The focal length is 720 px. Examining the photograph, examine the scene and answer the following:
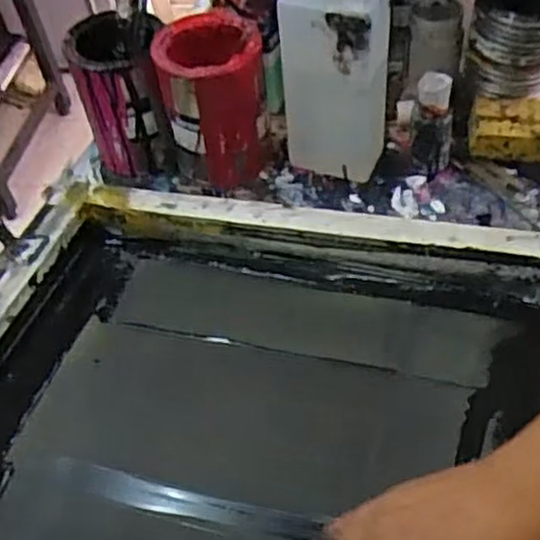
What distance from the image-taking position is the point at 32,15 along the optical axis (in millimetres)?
2244

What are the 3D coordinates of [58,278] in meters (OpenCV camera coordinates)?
(-0.216, 0.011, 0.756)

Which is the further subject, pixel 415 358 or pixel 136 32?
pixel 136 32

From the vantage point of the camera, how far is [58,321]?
71.8 centimetres

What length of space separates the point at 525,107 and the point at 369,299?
314 mm

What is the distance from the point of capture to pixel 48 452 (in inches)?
24.56

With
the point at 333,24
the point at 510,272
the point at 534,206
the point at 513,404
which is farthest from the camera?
the point at 534,206

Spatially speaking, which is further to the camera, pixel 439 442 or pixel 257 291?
pixel 257 291

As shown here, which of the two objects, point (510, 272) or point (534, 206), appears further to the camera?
point (534, 206)

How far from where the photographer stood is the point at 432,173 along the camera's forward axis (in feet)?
2.640

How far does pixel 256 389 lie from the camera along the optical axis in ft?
2.064

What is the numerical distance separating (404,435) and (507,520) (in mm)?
204

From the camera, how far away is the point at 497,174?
0.797 metres

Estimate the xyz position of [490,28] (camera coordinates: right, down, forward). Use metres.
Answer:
(0.233, -0.251, 0.782)

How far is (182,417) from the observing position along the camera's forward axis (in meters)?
0.629

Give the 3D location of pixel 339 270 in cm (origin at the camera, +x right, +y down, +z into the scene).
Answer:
(6.9, 0.2, 70.5)

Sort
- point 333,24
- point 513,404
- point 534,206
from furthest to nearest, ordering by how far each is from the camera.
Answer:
point 534,206 → point 333,24 → point 513,404

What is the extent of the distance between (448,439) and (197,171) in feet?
1.420

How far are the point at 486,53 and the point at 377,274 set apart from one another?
0.970 feet

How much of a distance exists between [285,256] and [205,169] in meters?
0.171

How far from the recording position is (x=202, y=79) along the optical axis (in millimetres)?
739

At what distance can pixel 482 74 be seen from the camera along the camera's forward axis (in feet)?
2.676

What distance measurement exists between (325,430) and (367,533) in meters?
0.186
